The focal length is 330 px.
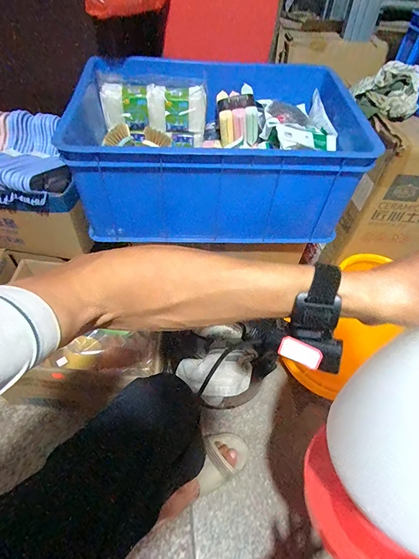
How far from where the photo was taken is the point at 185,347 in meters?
0.877

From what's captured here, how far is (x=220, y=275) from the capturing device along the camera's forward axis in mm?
279

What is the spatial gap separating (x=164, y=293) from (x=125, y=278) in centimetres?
3.6

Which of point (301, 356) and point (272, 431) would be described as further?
point (272, 431)

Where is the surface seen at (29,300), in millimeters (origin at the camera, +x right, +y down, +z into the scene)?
(-126, 15, 228)

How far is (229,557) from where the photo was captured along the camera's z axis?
0.671 meters

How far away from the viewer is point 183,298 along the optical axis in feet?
0.921

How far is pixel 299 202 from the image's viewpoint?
0.680 metres

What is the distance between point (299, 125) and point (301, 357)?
63.7cm

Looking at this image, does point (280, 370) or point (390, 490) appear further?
point (280, 370)

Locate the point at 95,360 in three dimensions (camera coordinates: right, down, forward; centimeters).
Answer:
(-27.6, 19.5, 78.6)

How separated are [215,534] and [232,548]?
0.043 metres

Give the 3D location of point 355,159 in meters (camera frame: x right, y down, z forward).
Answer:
(0.269, -0.220, 0.597)

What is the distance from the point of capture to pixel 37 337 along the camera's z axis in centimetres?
21.7

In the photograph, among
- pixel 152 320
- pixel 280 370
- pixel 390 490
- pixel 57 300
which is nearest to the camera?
pixel 57 300

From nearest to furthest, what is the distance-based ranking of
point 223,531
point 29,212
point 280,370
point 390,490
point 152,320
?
point 152,320 < point 390,490 < point 223,531 < point 29,212 < point 280,370

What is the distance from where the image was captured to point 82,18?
1059mm

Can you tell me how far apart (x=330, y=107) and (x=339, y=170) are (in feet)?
0.948

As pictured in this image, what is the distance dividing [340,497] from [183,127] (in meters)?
0.848

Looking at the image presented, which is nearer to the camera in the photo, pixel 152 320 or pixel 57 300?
pixel 57 300

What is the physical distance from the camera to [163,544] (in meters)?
0.714

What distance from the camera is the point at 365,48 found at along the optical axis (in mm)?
910

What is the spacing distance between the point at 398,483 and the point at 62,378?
656 mm
